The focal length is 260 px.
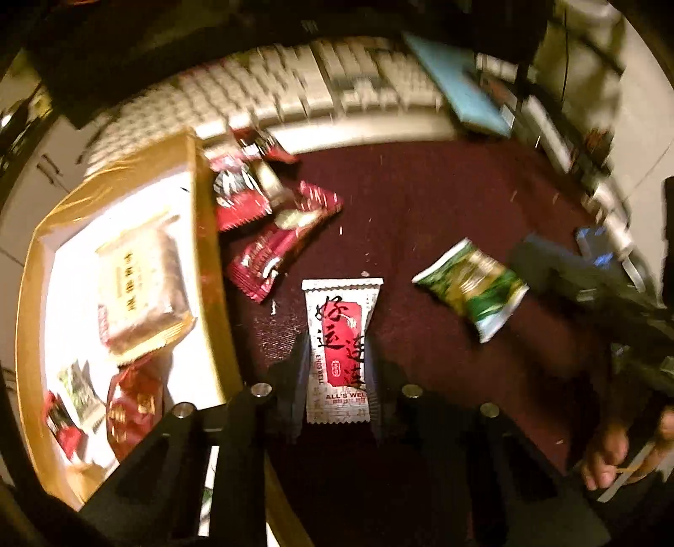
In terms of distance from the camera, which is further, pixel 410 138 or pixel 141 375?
pixel 410 138

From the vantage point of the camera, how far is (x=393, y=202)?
0.564 ft

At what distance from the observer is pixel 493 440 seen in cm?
5.1

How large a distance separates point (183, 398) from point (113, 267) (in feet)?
0.33

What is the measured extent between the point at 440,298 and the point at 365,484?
0.12 m

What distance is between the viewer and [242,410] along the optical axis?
0.07 metres

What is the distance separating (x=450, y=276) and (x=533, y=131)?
228 mm

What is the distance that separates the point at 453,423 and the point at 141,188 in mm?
262

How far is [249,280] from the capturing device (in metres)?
0.14

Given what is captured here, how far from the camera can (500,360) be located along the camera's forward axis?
0.13 m

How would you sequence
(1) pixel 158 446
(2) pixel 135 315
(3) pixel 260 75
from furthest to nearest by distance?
1. (3) pixel 260 75
2. (2) pixel 135 315
3. (1) pixel 158 446

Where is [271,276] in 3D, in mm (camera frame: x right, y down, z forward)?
(-36, -1, 144)

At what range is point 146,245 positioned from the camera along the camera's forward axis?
0.13 metres

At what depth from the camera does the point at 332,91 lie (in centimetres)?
19.3

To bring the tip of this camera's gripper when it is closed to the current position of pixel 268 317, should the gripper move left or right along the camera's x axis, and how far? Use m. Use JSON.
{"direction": "left", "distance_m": 0.037}

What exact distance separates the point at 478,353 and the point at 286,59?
31.6cm

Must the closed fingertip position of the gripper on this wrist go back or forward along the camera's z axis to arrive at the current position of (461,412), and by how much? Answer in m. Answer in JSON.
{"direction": "back", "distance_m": 0.064}

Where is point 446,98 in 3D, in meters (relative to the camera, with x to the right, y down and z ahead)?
(0.112, -0.180, 0.196)

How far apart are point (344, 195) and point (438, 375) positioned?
0.13m

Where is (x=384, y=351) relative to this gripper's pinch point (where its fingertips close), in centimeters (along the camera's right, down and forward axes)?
(2.7, 0.5, 0.5)

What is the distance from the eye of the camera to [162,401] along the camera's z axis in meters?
0.12

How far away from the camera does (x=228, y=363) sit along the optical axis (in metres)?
0.11

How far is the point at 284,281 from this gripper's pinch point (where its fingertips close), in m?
0.05

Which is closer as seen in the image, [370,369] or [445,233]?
[370,369]

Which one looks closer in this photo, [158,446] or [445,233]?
[158,446]

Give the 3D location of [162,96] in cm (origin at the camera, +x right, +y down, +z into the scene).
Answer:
(-18.9, -19.9, 18.4)

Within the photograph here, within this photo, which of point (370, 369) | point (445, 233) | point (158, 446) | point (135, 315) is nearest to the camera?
point (158, 446)
